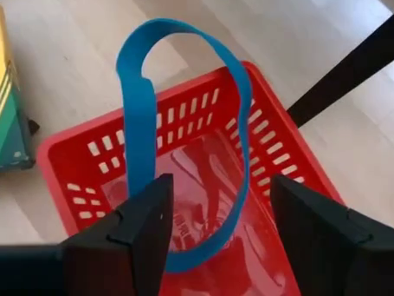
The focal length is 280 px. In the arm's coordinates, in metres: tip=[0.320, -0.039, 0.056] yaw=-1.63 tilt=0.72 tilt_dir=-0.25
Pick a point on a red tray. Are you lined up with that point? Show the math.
Red tray: pixel (209, 200)
Spot straight below the gripper: (196, 207)
Error right in the picture: about 0.009 m
Error up in the picture: about 0.004 m
Picture right, in the arm's axes = (cos(yaw), sin(yaw)) = (cos(-1.63), sin(-1.63)) = (-0.059, -0.998)
Picture up, in the arm's axes = (-sin(yaw), cos(yaw)) = (0.998, -0.059)
Move = error right * picture right + error up * picture up = 0.009 * (-0.059, -0.998) + 0.004 * (0.998, -0.059) = (0.003, -0.009) m
Goal = tip + move = (0.320, -0.039) + (0.003, -0.009) = (0.323, -0.048) m
Distance to move = sqrt(0.003^2 + (-0.009)^2) = 0.009 m
Lined up (within 0.02 m)? 0.009 < 0.02, so yes
